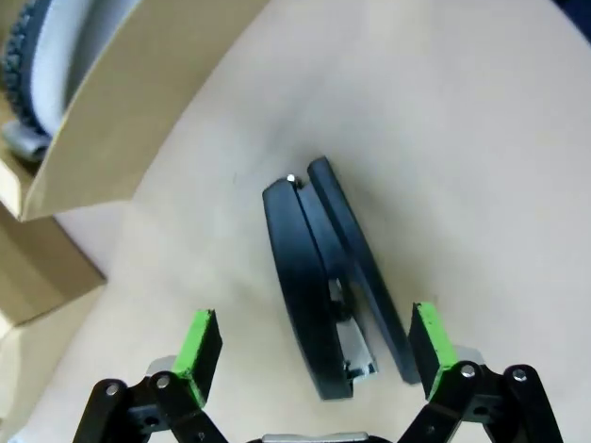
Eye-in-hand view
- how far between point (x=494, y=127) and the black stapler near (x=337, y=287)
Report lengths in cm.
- 12.2 cm
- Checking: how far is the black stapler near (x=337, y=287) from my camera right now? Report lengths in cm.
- 15.2 cm
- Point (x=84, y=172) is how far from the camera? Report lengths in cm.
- 12.3 cm
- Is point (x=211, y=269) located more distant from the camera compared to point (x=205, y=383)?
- yes
